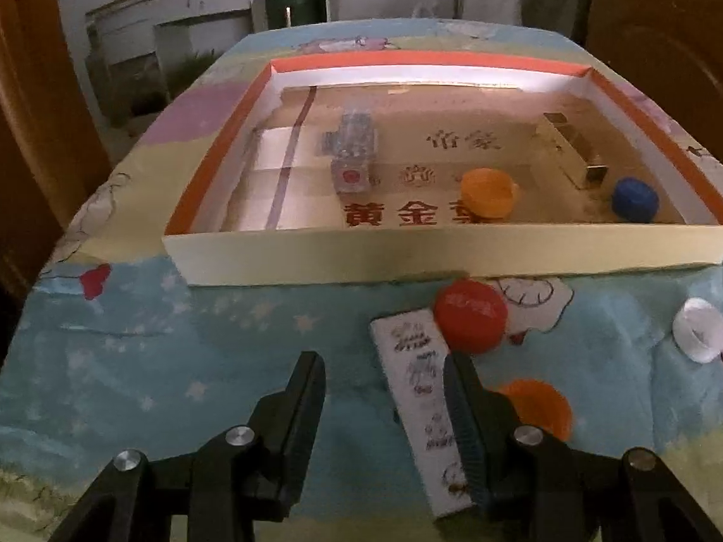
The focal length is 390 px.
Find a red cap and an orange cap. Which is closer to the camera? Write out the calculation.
Red cap: pixel (469, 316), depth ~ 14.4 cm
Orange cap: pixel (490, 193), depth ~ 19.3 cm
Compare the depths: 14.4 < 19.3
Closer: red cap
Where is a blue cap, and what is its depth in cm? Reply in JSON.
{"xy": [636, 197], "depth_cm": 19.1}
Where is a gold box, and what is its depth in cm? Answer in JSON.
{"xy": [572, 155], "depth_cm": 21.2}
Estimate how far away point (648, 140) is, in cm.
23.3
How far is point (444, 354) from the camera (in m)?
0.14
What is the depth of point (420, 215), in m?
0.20
